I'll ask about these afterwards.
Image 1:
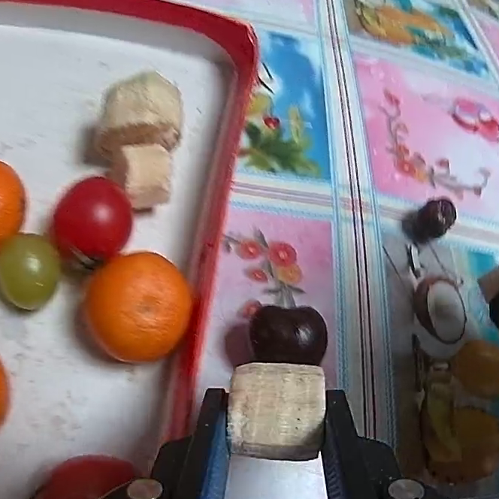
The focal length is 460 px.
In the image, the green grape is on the left.
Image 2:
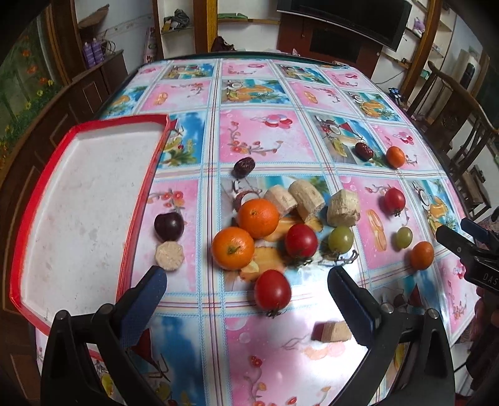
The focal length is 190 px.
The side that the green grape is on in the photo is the right.
